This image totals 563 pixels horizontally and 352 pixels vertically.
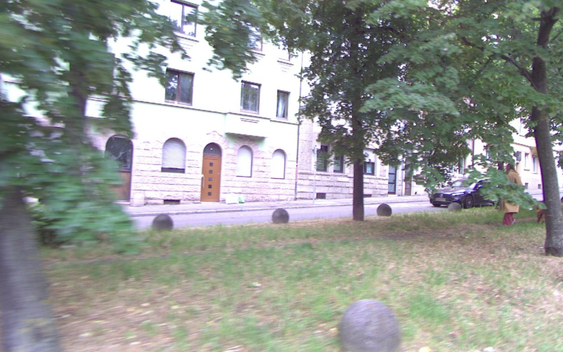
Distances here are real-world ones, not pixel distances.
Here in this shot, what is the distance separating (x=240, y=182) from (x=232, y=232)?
11978mm

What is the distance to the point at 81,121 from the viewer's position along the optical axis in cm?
265

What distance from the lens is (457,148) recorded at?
11166 mm

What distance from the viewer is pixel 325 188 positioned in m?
22.7

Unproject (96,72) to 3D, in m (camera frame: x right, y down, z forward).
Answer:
(-1.22, -0.66, 2.44)

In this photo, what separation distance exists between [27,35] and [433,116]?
195 inches

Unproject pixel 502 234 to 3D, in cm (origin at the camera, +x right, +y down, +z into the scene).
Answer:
(456, 117, 779)

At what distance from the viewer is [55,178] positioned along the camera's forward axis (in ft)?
7.54

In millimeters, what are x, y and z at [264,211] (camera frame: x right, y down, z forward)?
(-703, 1435, 15881)

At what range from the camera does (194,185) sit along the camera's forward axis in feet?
60.1

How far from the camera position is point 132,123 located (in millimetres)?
4278

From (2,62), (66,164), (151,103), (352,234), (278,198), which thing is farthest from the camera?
(278,198)

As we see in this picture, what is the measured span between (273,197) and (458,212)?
10637 millimetres

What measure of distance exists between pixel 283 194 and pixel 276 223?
36.8 feet

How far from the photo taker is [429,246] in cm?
692

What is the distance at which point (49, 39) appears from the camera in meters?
2.31

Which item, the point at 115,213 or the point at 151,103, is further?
the point at 151,103

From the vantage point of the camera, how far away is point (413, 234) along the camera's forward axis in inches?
317

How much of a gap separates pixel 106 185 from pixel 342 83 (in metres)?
6.66

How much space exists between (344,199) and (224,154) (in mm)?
7201

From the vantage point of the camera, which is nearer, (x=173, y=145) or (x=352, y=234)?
(x=352, y=234)

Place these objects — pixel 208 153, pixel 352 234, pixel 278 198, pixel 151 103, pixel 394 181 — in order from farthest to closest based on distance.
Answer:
pixel 394 181 → pixel 278 198 → pixel 208 153 → pixel 151 103 → pixel 352 234

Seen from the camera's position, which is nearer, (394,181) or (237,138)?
(237,138)
